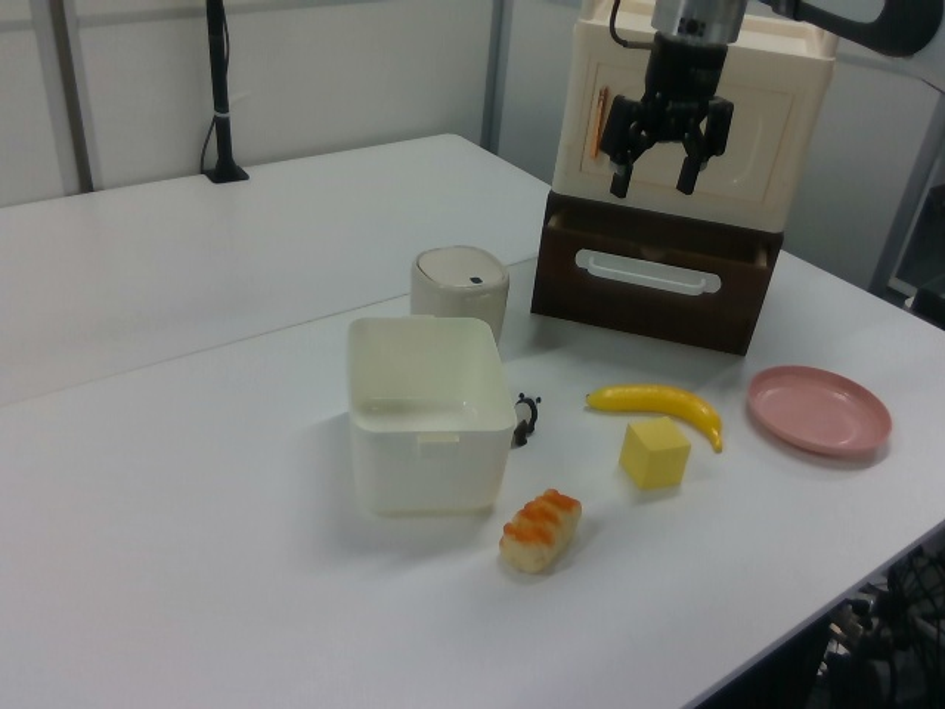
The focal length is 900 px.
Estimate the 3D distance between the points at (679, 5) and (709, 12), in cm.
2.9
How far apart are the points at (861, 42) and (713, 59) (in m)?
0.248
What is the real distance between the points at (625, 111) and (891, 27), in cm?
31.1
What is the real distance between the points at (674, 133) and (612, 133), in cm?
6.9
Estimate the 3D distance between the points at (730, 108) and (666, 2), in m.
0.149
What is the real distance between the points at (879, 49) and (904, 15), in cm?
3.0
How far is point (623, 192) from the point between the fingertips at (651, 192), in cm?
4.9
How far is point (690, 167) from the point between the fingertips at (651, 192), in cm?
5.2
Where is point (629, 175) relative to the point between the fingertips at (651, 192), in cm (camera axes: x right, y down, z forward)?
-3.2, -1.1, -4.1
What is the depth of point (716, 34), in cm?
87.0
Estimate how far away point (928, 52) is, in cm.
63.7
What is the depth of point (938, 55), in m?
0.635
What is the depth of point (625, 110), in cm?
91.3
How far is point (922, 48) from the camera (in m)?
0.637
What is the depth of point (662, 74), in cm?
90.6
